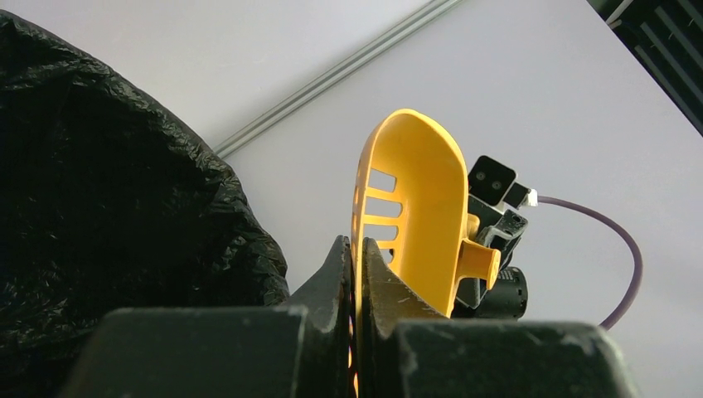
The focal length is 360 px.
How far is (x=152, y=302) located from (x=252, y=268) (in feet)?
0.282

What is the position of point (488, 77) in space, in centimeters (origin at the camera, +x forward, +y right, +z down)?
(80.0, 29.5, -27.3)

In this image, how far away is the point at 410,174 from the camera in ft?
0.542

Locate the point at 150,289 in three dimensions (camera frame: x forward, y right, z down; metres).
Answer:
(0.276, -0.161, 0.070)

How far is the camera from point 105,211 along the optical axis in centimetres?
26.7

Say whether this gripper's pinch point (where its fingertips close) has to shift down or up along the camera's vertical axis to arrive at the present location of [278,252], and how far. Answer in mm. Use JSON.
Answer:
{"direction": "down", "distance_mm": 23}

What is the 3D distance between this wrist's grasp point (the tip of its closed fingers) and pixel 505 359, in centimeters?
11.4

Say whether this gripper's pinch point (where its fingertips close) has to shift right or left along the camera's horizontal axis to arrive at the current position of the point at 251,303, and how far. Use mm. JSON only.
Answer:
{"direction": "left", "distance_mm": 76}

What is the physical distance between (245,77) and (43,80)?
23.26 inches

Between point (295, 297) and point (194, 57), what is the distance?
0.669 meters

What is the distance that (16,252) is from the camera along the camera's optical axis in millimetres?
255

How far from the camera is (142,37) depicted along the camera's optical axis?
543mm

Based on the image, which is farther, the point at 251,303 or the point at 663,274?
the point at 663,274

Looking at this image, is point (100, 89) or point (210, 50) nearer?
point (100, 89)

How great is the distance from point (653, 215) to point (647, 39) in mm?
2104

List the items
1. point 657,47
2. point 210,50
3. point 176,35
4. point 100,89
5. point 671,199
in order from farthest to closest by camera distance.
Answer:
point 657,47 > point 671,199 > point 210,50 > point 176,35 > point 100,89

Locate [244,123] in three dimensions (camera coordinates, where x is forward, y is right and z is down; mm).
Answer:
(907, -287, -191)

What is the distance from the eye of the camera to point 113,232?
27.2 centimetres

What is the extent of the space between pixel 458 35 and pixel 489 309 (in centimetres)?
68.3

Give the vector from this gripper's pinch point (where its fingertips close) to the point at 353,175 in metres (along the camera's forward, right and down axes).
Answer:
(0.717, -0.009, -0.077)

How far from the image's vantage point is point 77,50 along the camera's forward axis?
205 millimetres

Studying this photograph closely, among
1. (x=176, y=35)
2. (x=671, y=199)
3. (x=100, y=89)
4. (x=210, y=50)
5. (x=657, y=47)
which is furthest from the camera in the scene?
(x=657, y=47)

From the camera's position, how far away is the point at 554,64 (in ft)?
2.520

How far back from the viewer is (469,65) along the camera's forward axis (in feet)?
2.668

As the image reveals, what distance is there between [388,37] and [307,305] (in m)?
0.881

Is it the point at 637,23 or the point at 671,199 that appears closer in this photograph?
the point at 671,199

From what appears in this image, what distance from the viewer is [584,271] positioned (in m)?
0.716
